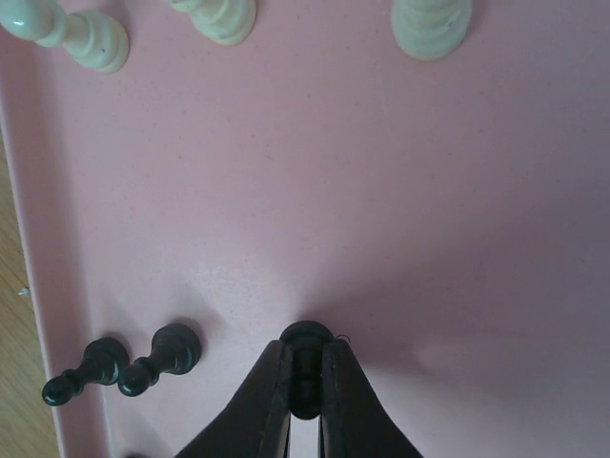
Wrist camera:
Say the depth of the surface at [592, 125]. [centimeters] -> 7.4 centimeters.
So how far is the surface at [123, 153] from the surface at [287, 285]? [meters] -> 0.063 meters.
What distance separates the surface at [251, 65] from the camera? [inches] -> 3.7 inches.
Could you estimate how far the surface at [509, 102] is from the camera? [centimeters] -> 7.8 centimeters.
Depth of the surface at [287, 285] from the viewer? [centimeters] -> 10.1 centimeters.
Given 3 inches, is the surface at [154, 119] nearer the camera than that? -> Nope.
